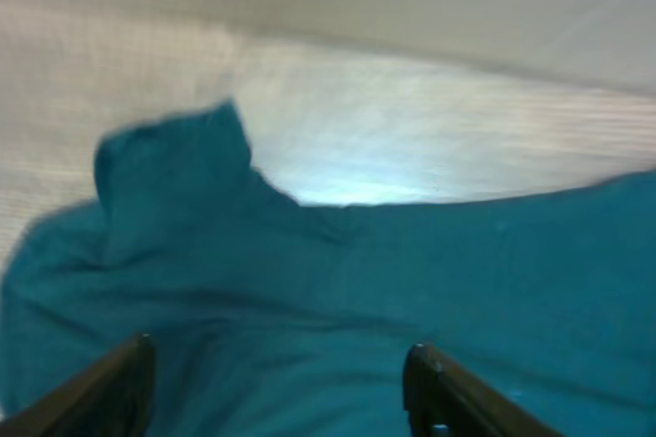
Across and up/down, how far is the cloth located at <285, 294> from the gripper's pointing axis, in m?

You'd move 0.003 meters to the right and 0.160 meters down.

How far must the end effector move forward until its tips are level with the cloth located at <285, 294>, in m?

0.232 meters in the pointing direction.

